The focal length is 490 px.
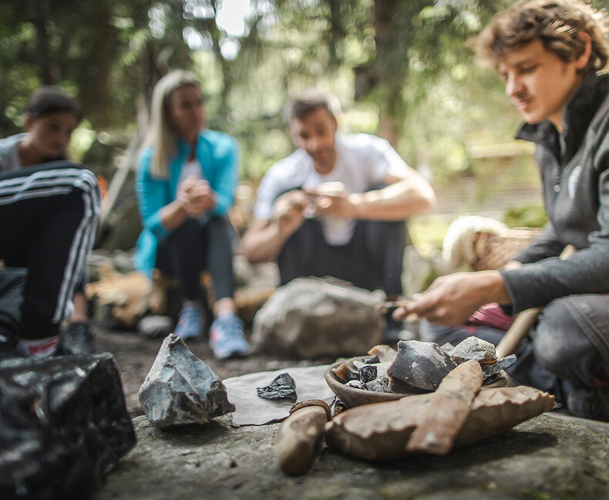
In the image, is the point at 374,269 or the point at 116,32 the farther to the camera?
the point at 116,32

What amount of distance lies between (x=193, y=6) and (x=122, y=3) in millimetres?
929

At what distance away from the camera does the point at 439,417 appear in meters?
0.92

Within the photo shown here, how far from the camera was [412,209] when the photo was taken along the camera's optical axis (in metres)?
2.95

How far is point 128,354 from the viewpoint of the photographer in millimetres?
2947

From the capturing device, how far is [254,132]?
18.2 ft

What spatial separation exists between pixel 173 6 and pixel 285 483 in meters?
4.29

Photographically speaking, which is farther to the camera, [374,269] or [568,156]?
[374,269]

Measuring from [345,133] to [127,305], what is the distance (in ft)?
14.5

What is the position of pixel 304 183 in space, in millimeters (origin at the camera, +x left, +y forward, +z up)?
(3, 3244, 440)

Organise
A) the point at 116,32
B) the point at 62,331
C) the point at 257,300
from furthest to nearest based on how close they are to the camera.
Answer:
1. the point at 116,32
2. the point at 257,300
3. the point at 62,331

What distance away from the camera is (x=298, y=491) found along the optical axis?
34.3 inches

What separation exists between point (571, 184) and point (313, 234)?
167 cm

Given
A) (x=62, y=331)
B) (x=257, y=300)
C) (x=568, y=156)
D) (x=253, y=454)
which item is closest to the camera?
(x=253, y=454)

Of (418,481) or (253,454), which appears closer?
(418,481)

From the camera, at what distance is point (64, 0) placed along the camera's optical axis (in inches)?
200

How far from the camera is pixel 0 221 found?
6.32 ft

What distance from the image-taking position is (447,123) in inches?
184

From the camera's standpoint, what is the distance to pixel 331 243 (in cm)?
321

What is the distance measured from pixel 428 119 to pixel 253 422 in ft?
13.1

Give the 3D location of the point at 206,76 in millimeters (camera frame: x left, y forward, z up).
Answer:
(1065, 5367, 1890)

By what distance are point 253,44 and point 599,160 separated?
360 cm

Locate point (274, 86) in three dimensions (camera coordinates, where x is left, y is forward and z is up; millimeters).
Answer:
(310, 5000, 1658)
